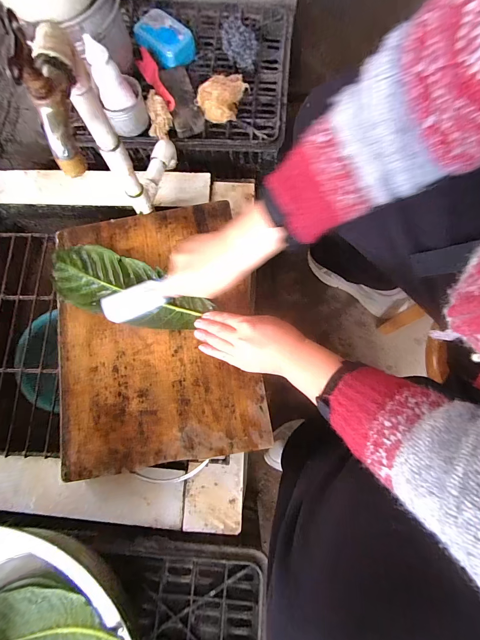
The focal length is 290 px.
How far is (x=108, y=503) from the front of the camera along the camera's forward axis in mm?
415

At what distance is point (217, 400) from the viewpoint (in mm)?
417

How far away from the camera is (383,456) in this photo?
0.795ft

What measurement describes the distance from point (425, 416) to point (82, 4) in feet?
2.341

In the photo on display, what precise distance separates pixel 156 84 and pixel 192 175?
20.0cm

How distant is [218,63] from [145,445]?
74.1cm

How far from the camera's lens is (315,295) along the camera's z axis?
763mm

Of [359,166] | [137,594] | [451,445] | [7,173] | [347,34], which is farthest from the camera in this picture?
[347,34]

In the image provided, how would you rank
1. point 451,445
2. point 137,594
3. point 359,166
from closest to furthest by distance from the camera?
point 451,445 < point 359,166 < point 137,594

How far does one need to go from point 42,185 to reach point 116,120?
191mm

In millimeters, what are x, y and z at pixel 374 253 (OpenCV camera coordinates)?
(199, -99, 429)

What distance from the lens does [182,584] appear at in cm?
39.3

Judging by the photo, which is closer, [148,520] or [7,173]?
[148,520]

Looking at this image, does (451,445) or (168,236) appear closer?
(451,445)

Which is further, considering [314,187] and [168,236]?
[168,236]

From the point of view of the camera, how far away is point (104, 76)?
470 millimetres

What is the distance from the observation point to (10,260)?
530 millimetres

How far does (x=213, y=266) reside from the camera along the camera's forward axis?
376mm

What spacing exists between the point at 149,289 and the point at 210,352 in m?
0.126

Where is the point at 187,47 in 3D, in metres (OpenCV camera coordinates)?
(-0.102, -0.528, 0.561)

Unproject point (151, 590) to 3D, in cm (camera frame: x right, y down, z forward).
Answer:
(-11.8, 36.1, 38.5)

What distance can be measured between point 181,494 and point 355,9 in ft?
5.502

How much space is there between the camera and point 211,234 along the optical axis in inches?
14.81
